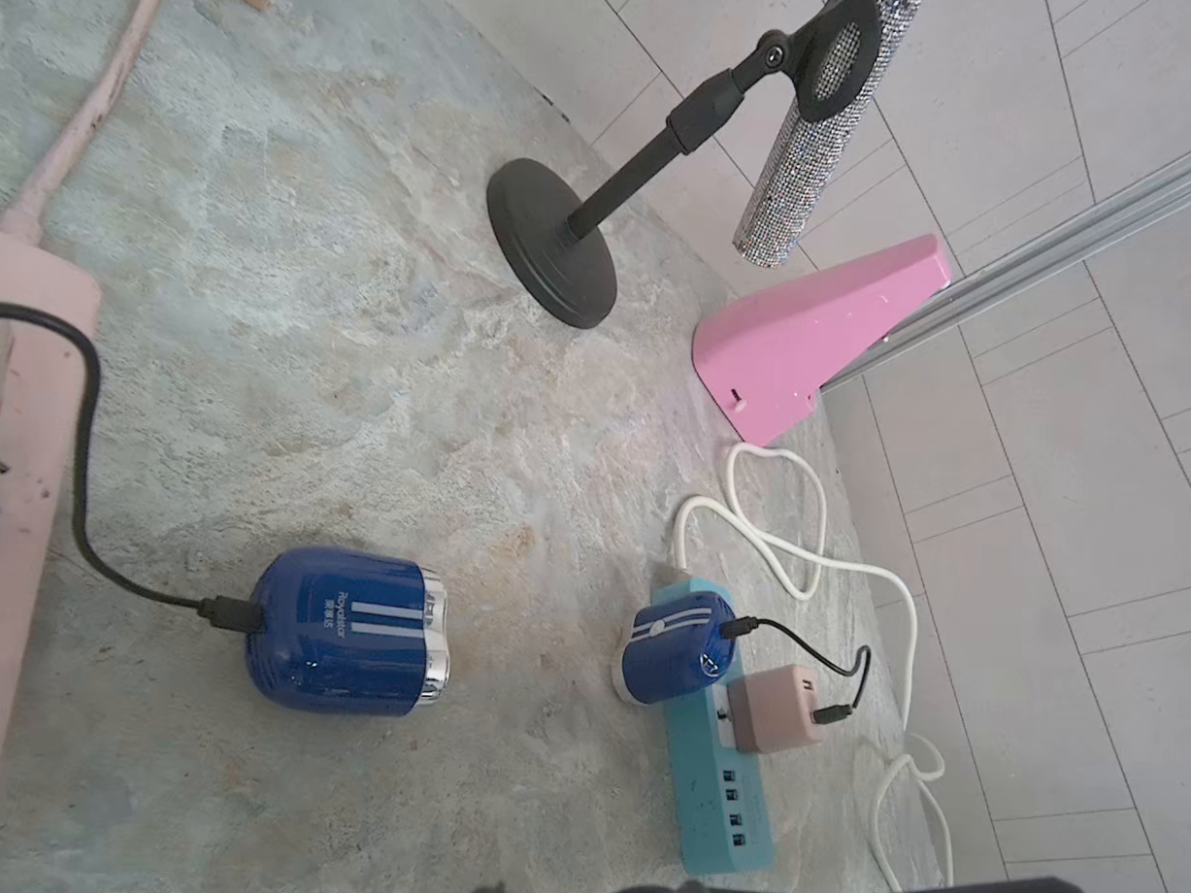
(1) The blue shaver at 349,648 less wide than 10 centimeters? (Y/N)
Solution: Y
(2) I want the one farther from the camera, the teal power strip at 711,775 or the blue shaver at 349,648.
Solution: Probably the teal power strip.
